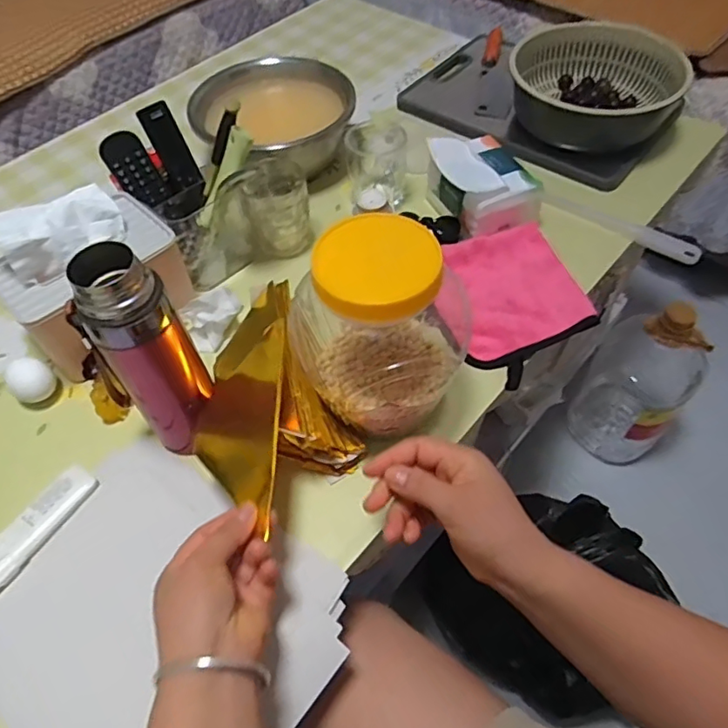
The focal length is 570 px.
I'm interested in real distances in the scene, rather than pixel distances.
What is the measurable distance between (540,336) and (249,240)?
354 mm

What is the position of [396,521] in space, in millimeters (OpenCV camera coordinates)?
(24, 116, 419)

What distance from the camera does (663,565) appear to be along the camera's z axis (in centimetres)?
145.6

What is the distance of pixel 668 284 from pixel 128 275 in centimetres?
123.8

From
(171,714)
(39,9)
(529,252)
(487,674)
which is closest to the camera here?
(171,714)

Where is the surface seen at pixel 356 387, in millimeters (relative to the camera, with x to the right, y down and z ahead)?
(-7, 21, 505)

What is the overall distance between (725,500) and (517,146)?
1.08 m

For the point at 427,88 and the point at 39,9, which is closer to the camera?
the point at 427,88

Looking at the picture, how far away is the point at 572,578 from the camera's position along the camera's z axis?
1.236 ft

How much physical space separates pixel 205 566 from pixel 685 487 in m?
1.40

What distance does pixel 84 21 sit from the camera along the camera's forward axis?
125.2cm

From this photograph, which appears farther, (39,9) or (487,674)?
(39,9)

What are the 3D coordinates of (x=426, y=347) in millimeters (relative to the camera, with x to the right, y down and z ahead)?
(61, -16, 551)

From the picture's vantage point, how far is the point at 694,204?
107.2 cm

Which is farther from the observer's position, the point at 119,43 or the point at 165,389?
the point at 119,43

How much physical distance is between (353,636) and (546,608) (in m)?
0.20

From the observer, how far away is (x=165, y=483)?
50.6cm

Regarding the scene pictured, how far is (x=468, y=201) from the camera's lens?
635mm

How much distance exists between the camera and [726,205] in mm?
1044

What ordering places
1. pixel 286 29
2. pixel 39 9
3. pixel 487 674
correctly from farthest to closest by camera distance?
pixel 39 9
pixel 286 29
pixel 487 674

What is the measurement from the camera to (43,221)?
54.7 centimetres

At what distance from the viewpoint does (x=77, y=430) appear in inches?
22.24

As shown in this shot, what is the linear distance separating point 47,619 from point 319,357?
0.985ft
